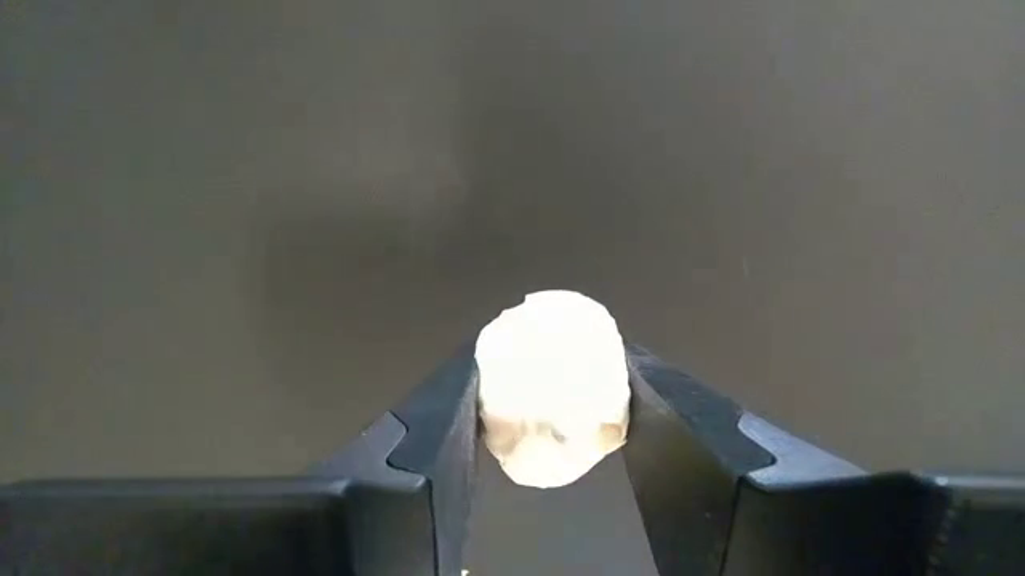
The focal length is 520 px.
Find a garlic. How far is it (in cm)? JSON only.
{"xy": [553, 405], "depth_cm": 9.0}
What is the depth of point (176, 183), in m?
0.142
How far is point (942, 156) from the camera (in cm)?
14.9
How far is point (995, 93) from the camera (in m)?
0.145
